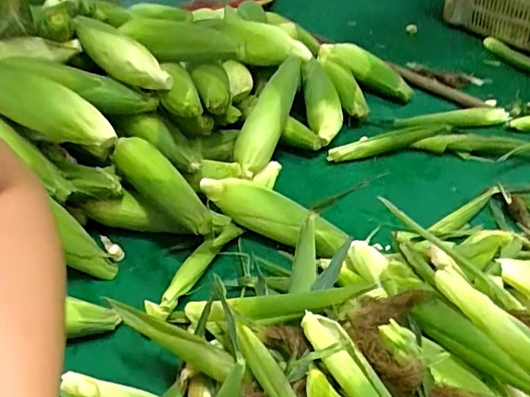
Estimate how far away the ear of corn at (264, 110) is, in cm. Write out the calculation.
Endpoints: (296, 56), (243, 176)
Real span ~ 22.4 cm
Span in the image = sqrt((296 - 243)**2 + (176 - 56)**2) = 131 px
Focal length ~ 500 px
Distance = focal length * real span / span in the image = 500 * 22.4 / 131 = 85.5 cm
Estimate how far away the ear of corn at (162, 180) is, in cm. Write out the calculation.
Endpoints: (118, 139), (211, 233)
Real span ~ 18.5 cm
Span in the image = sqrt((211 - 118)**2 + (233 - 139)**2) = 132 px
Distance = focal length * real span / span in the image = 500 * 18.5 / 132 = 70.1 cm
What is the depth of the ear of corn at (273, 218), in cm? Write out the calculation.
Endpoints: (201, 180), (338, 248)
Real span ~ 22.2 cm
Span in the image = sqrt((338 - 201)**2 + (248 - 180)**2) = 153 px
Distance = focal length * real span / span in the image = 500 * 22.2 / 153 = 72.5 cm
